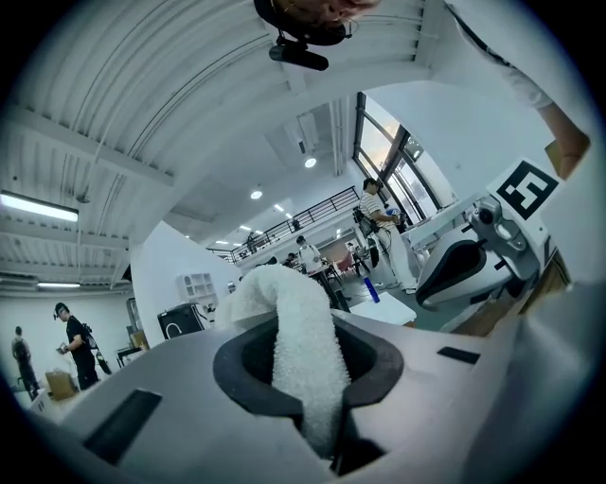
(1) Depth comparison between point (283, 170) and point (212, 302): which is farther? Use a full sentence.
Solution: Between point (283, 170) and point (212, 302), the more distant from the lens is point (283, 170).
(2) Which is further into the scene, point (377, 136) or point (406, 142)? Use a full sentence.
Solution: Out of point (377, 136) and point (406, 142), the one further from the camera is point (377, 136).
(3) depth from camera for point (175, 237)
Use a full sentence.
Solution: Point (175, 237) lies at roughly 9.6 feet from the camera.
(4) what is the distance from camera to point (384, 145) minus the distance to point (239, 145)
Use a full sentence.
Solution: Point (384, 145) is more remote from the camera than point (239, 145) by 6.5 feet.
